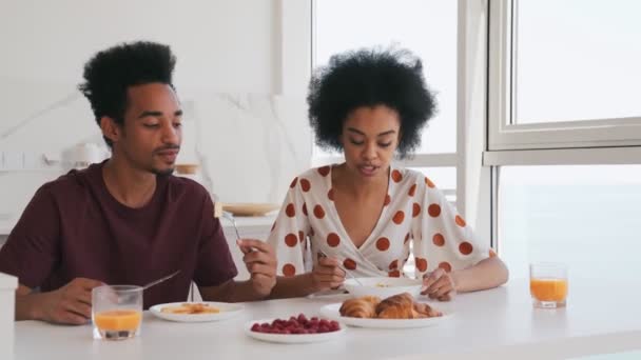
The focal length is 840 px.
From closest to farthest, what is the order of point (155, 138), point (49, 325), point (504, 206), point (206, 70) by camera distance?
point (49, 325) < point (155, 138) < point (504, 206) < point (206, 70)

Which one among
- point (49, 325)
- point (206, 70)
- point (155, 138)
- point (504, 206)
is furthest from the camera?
point (206, 70)

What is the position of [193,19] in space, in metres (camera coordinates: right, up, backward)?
(-0.63, 0.79, -4.12)

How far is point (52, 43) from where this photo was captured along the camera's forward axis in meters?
3.74

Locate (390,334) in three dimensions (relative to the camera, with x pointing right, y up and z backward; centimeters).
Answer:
(13, -28, -152)

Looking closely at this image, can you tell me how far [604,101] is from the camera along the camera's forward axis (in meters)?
2.88

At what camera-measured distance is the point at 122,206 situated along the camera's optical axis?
204 centimetres

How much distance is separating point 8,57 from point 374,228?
2.11m

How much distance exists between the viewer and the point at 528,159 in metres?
3.14

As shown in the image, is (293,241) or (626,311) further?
(293,241)

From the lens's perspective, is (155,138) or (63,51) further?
(63,51)

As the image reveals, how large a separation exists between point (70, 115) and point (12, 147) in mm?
288

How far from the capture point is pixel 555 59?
306 centimetres

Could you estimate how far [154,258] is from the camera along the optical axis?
204cm

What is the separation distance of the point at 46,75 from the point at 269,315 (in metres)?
2.38

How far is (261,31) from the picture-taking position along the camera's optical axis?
172 inches

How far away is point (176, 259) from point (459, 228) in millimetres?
769

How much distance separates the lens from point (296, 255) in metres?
2.27

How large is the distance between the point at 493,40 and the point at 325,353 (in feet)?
7.25

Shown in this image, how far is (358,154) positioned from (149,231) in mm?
570

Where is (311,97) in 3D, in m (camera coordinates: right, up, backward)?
(-0.03, 0.25, -2.54)

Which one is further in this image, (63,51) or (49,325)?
(63,51)

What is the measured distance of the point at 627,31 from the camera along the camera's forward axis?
277cm
